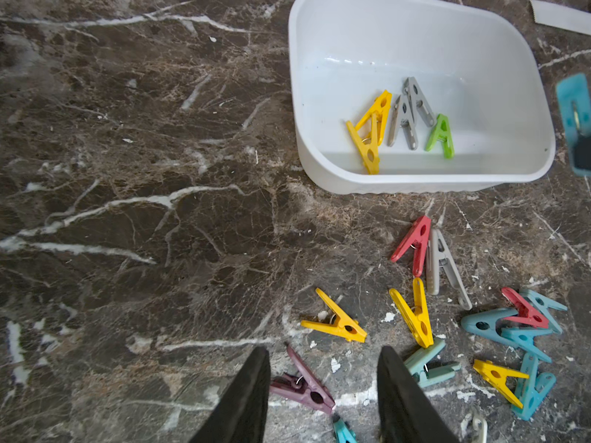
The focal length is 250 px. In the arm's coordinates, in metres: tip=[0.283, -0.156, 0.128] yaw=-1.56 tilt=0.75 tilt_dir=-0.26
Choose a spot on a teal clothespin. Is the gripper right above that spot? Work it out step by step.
Teal clothespin: at (427, 377)
Going straight down, the gripper lands at: (288, 321)
Error right in the picture ≈ 0.121 m
Error up in the picture ≈ -0.045 m
Picture right, in the arm's axes = (cos(yaw), sin(yaw)) = (cos(-1.56), sin(-1.56)) = (0.011, -1.000)
Picture up, in the arm's axes = (-sin(yaw), cos(yaw)) = (1.000, 0.011)
Move = error right · picture right + error up · picture up = 0.121 · (0.011, -1.000) + (-0.045) · (1.000, 0.011) = (-0.044, -0.121) m
New position = tip + move = (0.283, -0.156) + (-0.044, -0.121) = (0.239, -0.277) m
Distance to move = √((-0.044)² + (-0.121)²) = 0.129 m
Lined up (within 0.02 m)? 0.129 ≥ 0.02, so no
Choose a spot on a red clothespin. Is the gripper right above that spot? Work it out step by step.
Red clothespin: at (415, 239)
Going straight down, the gripper lands at: (288, 321)
Error right in the picture ≈ 0.118 m
Error up in the picture ≈ 0.068 m
Picture right, in the arm's axes = (cos(yaw), sin(yaw)) = (cos(-1.56), sin(-1.56)) = (0.011, -1.000)
Picture up, in the arm's axes = (-sin(yaw), cos(yaw)) = (1.000, 0.011)
Move = error right · picture right + error up · picture up = 0.118 · (0.011, -1.000) + 0.068 · (1.000, 0.011) = (0.069, -0.117) m
New position = tip + move = (0.283, -0.156) + (0.069, -0.117) = (0.352, -0.273) m
Distance to move = √(0.069² + (-0.117)²) = 0.136 m
Lined up (within 0.02 m)? 0.136 ≥ 0.02, so no
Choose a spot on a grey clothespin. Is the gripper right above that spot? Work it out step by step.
Grey clothespin: at (413, 91)
Going straight down, the gripper lands at: (288, 321)
Error right in the picture ≈ 0.125 m
Error up in the picture ≈ 0.218 m
Picture right, in the arm's axes = (cos(yaw), sin(yaw)) = (cos(-1.56), sin(-1.56)) = (0.011, -1.000)
Picture up, in the arm's axes = (-sin(yaw), cos(yaw)) = (1.000, 0.011)
Move = error right · picture right + error up · picture up = 0.125 · (0.011, -1.000) + 0.218 · (1.000, 0.011) = (0.219, -0.123) m
New position = tip + move = (0.283, -0.156) + (0.219, -0.123) = (0.502, -0.279) m
Distance to move = √(0.219² + (-0.123)²) = 0.251 m
Lined up (within 0.02 m)? 0.251 ≥ 0.02, so no
